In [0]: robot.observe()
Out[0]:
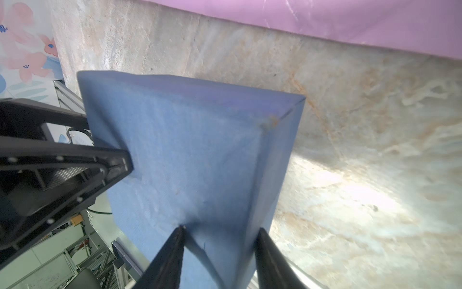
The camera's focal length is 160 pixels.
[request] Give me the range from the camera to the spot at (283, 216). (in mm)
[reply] 159mm
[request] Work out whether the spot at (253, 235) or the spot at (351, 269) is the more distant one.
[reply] the spot at (351, 269)
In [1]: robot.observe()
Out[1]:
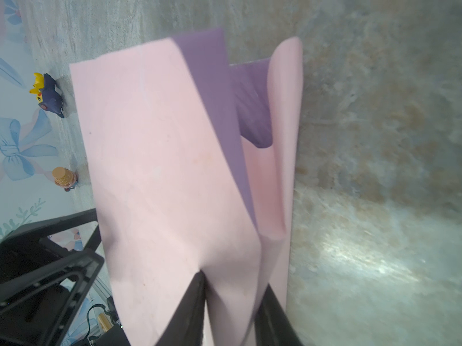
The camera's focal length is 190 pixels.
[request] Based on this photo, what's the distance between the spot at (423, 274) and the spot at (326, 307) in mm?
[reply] 64mm
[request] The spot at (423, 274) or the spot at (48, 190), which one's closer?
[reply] the spot at (423, 274)
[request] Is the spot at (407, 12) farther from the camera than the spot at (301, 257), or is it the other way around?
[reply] the spot at (301, 257)
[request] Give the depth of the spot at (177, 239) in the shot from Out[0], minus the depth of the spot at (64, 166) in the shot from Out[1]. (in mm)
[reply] -384mm
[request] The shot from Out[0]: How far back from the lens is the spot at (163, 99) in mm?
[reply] 68mm
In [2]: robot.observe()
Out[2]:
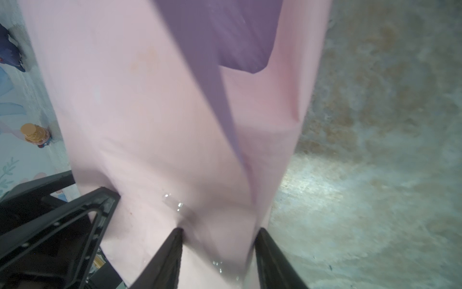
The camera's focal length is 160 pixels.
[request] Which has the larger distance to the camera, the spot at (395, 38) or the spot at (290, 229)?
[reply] the spot at (290, 229)
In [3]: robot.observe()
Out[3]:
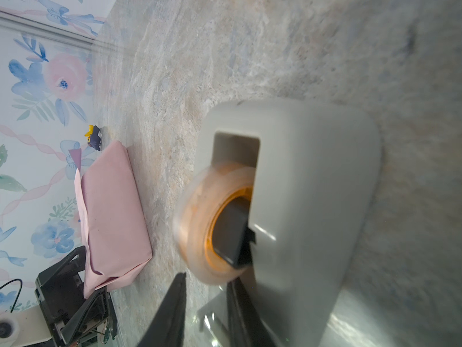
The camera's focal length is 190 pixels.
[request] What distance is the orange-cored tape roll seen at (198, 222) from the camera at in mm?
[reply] 67mm
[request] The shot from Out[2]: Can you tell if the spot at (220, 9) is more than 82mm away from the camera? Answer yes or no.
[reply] yes
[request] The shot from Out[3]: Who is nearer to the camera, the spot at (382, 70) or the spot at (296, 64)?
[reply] the spot at (382, 70)
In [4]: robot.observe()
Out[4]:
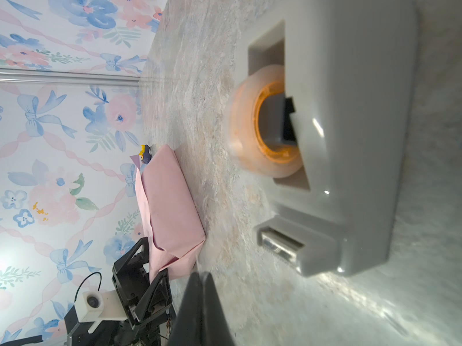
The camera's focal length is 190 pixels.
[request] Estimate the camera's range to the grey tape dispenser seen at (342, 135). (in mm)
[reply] 78mm
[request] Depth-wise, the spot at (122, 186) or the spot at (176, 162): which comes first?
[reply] the spot at (176, 162)
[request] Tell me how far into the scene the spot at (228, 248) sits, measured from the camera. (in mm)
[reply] 243mm
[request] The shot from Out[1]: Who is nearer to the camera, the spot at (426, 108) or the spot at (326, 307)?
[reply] the spot at (426, 108)
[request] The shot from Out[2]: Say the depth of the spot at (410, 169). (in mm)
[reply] 91mm
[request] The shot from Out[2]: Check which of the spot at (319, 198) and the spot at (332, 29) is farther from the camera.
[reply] the spot at (319, 198)
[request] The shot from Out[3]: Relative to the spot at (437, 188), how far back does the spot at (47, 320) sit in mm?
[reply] 184mm
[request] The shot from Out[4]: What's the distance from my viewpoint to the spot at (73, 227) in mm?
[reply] 691mm
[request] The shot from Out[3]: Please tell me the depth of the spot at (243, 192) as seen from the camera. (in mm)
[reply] 76mm
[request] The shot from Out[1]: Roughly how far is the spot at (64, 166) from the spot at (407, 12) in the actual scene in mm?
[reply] 615mm
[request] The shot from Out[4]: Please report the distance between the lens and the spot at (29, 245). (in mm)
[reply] 617mm
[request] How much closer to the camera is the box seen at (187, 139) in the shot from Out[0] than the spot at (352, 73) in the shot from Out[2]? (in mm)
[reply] 23mm
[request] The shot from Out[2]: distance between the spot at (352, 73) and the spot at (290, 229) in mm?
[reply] 121mm
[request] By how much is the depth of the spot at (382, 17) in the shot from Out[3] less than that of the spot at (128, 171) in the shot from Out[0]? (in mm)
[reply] 23mm
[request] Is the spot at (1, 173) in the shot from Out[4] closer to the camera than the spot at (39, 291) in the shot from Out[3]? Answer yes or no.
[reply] no
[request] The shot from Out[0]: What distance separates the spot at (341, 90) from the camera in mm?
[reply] 105mm
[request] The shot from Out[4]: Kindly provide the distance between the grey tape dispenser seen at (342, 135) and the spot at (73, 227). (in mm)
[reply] 936mm
